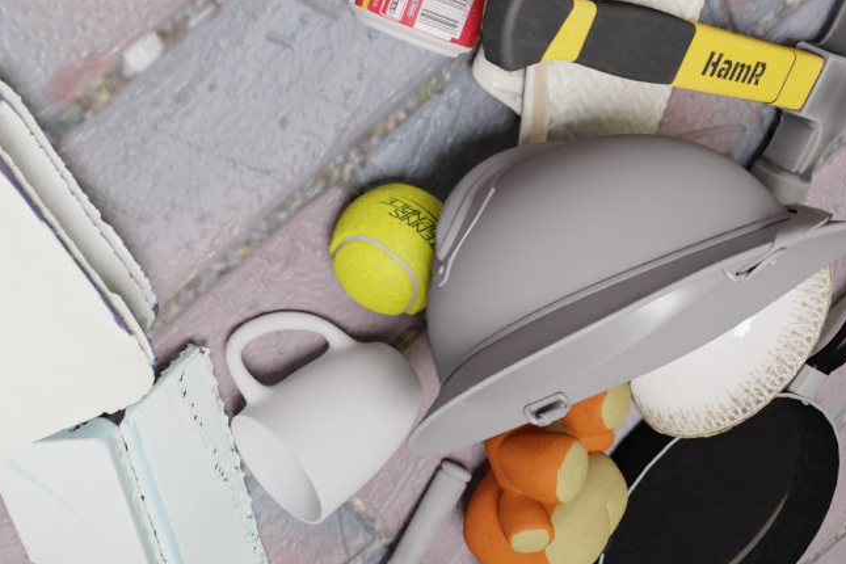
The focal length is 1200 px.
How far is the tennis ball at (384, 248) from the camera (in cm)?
61.2
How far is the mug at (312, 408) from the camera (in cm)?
64.3
